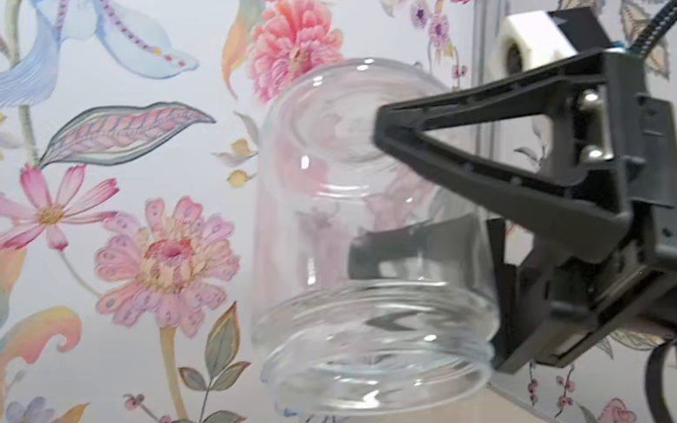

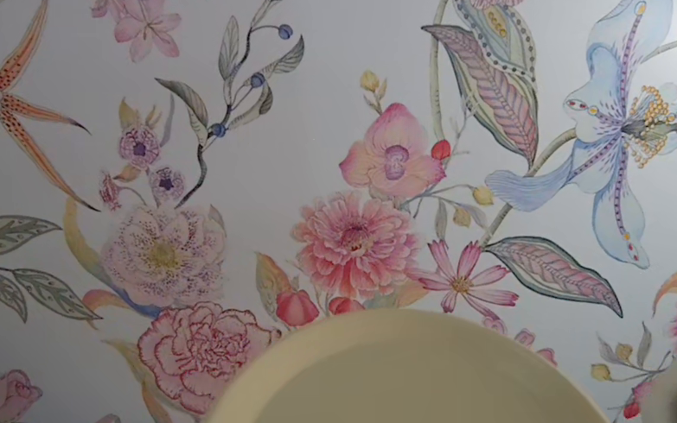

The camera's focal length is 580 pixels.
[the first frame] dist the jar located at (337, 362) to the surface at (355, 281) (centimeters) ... 2.5
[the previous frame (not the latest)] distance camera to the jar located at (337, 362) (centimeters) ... 18.4
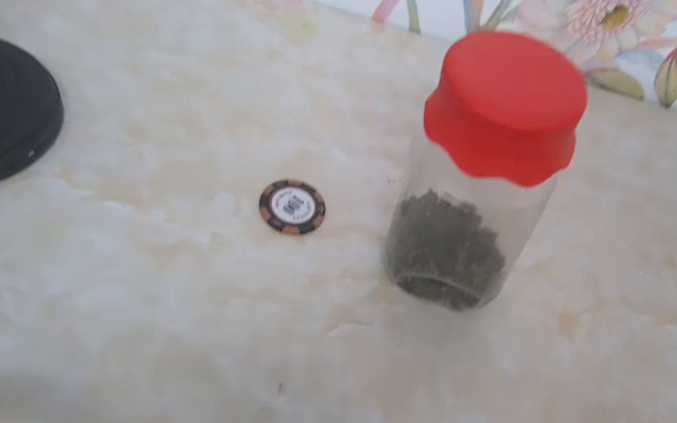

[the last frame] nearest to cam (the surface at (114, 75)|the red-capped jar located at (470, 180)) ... red-capped jar located at (470, 180)
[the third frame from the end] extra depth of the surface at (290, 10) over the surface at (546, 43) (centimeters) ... 42.0
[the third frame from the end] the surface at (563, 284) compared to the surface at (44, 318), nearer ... surface at (563, 284)
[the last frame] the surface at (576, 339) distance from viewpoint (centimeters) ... 33.3
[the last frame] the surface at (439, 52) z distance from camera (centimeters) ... 49.7
